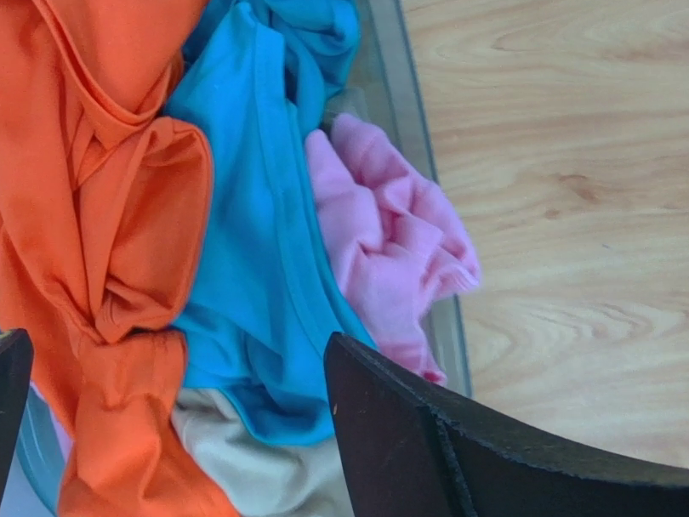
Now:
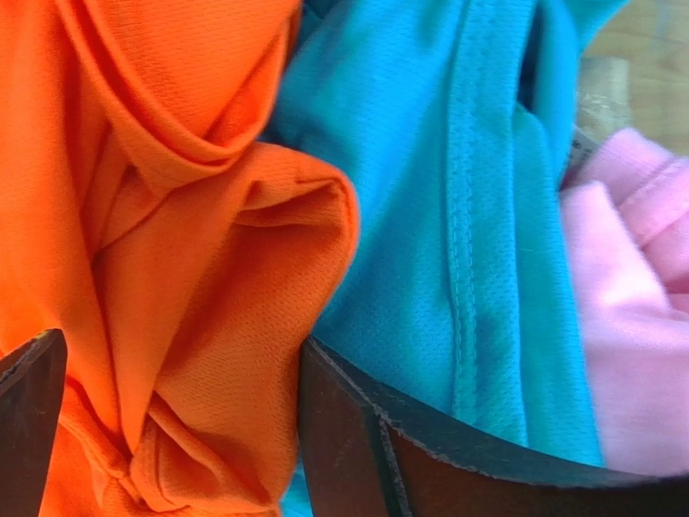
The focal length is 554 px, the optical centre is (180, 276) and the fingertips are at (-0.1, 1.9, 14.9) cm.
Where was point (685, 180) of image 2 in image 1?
[366, 132]
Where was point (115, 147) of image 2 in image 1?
[85, 122]
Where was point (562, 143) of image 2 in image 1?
[309, 117]
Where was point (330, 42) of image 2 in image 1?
[195, 74]
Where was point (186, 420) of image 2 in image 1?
[128, 282]
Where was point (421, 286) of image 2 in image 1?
[254, 183]
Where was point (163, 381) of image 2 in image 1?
[113, 263]
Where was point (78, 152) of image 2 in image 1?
[66, 128]
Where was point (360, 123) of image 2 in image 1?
[210, 108]
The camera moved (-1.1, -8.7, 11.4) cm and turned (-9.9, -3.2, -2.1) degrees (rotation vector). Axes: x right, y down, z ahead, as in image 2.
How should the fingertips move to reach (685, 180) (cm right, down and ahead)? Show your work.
Same point in image 1: (366, 132)
Lens distortion: small
Without the rotation = (366, 132) rotated by (9.9, 3.2, 2.1) degrees = (422, 28)
Disparity in x = 422 - 685 = -263 px
Pixels from centre = 422 - 180 = 242 px
Depth = (focal length * move right - pixels from centre * move ahead) / disparity = (554 * (-1.1) - 242 * 11.4) / (-263) = (-609.4 - 2758.8) / (-263) = -3368.2 / (-263) = 12.8 cm
Right of the camera: about 11.8 cm
Down from the camera: about -2.3 cm
From the fingertips = (right, down, depth) - fingertips = (11.8, -2.3, 12.8) - (-0.1, 1.9, 14.9) = (11.9, -4.2, -2.1) cm
Between the fingers? no
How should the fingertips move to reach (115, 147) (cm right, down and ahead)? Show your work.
Same point in image 1: (85, 122)
Lens distortion: small
Without the rotation = (85, 122) rotated by (9.9, 3.2, 2.1) degrees = (119, 11)
Disparity in y = 11 - 147 = -136 px
Pixels from centre = 11 - 276 = -265 px
Depth = (focal length * move down - pixels from centre * move ahead) / disparity = (554 * (-8.7) - (-265) * 11.4) / (-136) = (-4819.8 - (-3021)) / (-136) = -1798.8 / (-136) = 13.2 cm
Right of the camera = (x - centre x) * depth / focal length = (115 - 180) * 13.2 / 554 = -1.5 cm
Down from the camera = (y - centre y) * depth / focal length = (147 - 276) * 13.2 / 554 = -3.1 cm
From the fingertips = (right, down, depth) - fingertips = (-1.5, -3.1, 13.2) - (-0.1, 1.9, 14.9) = (-1.4, -5.0, -1.7) cm
Between the fingers? no
